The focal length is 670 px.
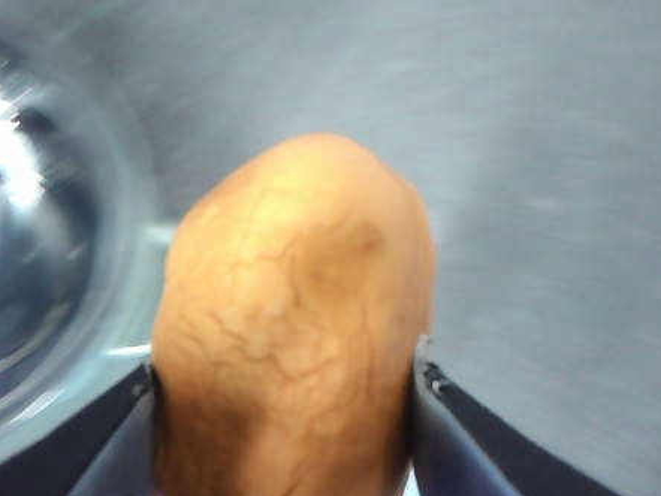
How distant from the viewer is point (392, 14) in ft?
1.80

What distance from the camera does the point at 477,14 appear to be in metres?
0.56

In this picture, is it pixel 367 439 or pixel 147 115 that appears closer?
pixel 367 439

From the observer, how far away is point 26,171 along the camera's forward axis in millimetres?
421

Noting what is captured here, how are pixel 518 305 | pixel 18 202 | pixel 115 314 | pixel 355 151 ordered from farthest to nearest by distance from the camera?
1. pixel 518 305
2. pixel 18 202
3. pixel 115 314
4. pixel 355 151

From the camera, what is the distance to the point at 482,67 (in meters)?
0.54

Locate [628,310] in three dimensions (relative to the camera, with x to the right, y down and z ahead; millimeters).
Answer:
(213, 45, 500)

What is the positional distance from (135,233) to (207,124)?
187mm

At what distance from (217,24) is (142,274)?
0.880 ft

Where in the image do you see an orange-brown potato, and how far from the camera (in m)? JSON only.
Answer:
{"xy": [289, 356], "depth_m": 0.107}

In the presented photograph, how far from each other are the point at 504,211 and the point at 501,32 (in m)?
0.15

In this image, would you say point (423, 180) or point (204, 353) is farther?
point (423, 180)

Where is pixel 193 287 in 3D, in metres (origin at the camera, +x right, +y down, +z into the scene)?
(-0.024, 0.007, 0.115)

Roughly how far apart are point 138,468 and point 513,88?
494 mm

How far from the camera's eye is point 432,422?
4.41 inches

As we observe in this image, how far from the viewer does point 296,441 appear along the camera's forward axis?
0.10 m

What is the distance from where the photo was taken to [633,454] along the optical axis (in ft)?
1.54

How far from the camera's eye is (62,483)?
3.21 inches
